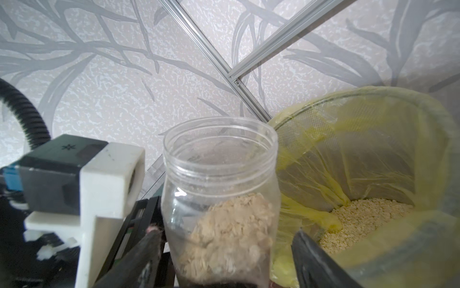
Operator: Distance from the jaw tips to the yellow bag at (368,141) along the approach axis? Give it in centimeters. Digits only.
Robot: 18.4
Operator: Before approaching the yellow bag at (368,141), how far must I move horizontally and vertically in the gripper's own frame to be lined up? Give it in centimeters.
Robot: right by 23.9 and down by 2.8
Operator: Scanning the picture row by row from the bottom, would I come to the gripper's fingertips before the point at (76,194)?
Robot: Yes.
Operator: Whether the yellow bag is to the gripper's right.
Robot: Yes.
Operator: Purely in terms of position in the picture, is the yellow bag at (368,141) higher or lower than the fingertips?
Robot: Higher.
